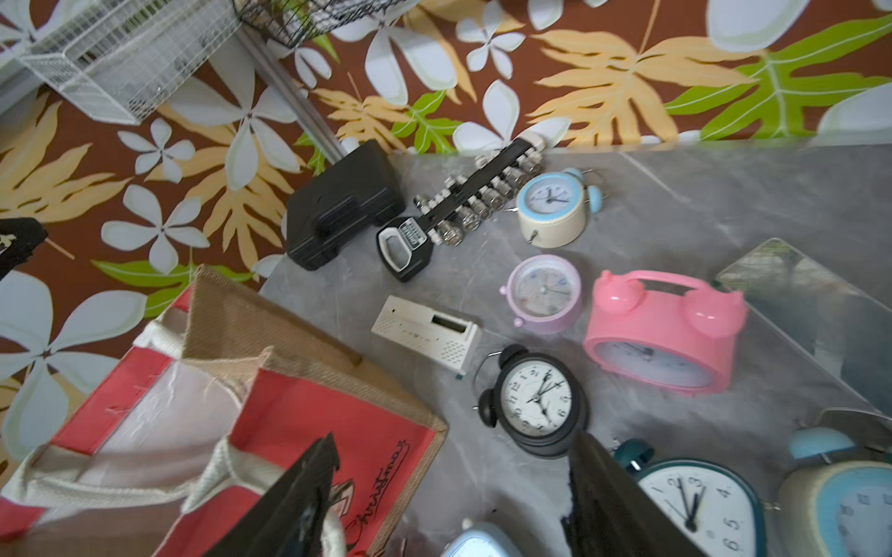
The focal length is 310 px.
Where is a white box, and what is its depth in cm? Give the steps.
Position in the image: (427, 335)
Opposite edges: (418, 352), (438, 310)
Apparent size = sqrt((438 - 418)^2 + (352 - 310)^2) = 47 px
True size: about 5.8 cm
Distance = focal length * true size / apparent size = 310 * 5.8 / 47 = 38.3 cm
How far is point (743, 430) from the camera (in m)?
0.262
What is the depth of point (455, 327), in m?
0.405
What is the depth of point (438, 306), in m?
0.453
